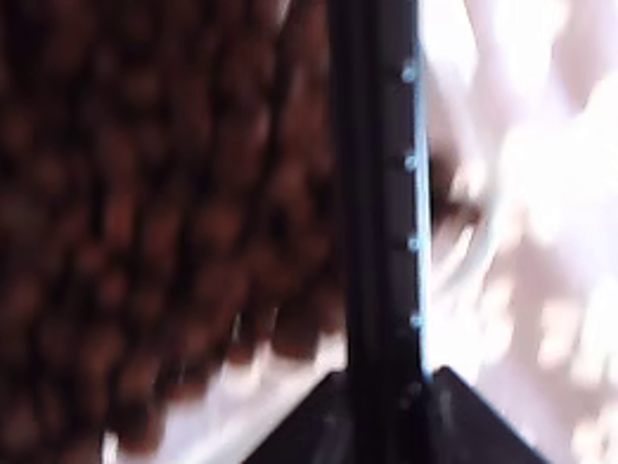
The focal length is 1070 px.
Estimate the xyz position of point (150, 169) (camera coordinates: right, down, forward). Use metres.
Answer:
(-0.028, -0.011, 0.189)

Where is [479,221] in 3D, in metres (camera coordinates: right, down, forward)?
(0.044, -0.003, 0.277)

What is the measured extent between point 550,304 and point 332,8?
0.208m

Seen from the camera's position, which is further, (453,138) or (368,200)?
(453,138)

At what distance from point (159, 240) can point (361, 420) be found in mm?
79

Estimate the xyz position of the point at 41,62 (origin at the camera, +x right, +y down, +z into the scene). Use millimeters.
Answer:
(-44, -28, 177)

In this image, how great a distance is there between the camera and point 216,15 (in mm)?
187

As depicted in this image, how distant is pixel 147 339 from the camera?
0.191m

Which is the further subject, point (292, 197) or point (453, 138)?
point (453, 138)

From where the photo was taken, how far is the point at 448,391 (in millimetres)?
123

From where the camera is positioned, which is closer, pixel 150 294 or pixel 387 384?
pixel 387 384

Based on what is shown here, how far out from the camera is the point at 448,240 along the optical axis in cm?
27.4

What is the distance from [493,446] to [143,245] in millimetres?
96

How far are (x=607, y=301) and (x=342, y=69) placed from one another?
220 mm

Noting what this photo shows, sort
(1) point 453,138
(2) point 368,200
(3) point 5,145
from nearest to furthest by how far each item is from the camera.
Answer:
(2) point 368,200 < (3) point 5,145 < (1) point 453,138

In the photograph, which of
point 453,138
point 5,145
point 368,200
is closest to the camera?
point 368,200

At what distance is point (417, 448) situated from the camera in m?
0.120

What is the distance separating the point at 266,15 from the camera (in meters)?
0.190

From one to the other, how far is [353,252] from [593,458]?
23.6cm

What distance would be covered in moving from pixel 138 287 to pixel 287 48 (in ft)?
0.165

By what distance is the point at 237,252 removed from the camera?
0.642 feet

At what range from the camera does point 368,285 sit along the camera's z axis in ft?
0.369

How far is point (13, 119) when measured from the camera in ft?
0.582
